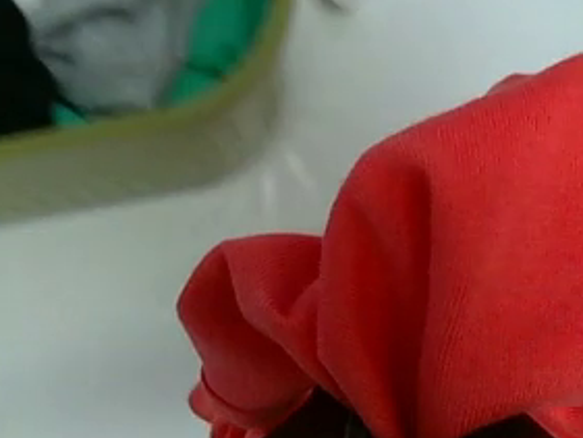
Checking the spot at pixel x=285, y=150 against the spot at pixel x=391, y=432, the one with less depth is the spot at pixel x=391, y=432.
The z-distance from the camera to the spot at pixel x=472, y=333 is 98 mm.
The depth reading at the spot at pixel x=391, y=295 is 106 mm.
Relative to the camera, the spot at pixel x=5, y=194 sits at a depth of 475 mm.
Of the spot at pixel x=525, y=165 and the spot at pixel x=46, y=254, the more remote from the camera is the spot at pixel x=46, y=254.
